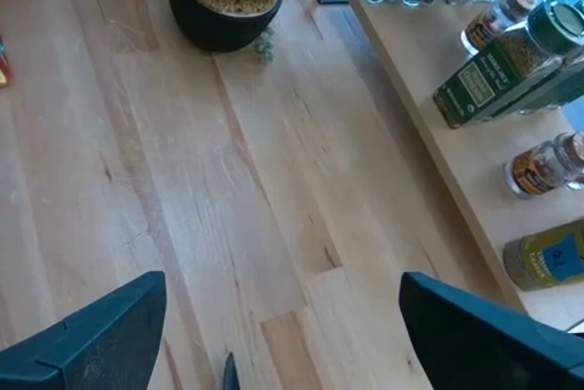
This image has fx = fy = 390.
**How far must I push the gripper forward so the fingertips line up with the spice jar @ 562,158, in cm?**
Around 22.2 centimeters

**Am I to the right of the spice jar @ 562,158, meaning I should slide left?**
No

